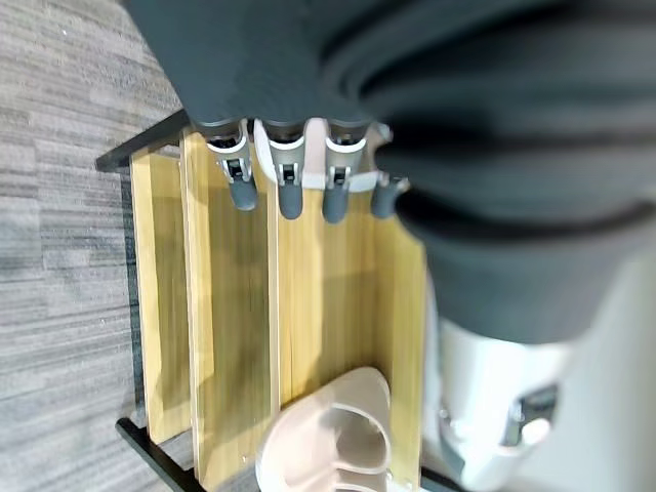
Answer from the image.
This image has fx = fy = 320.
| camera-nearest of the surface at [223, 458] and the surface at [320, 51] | the surface at [320, 51] |
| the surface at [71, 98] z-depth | 21 inches |
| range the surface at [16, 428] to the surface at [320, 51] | 30 inches |
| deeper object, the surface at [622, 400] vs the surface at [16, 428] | the surface at [16, 428] |
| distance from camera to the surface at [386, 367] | 20 inches |
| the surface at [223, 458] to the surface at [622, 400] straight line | 21 inches |
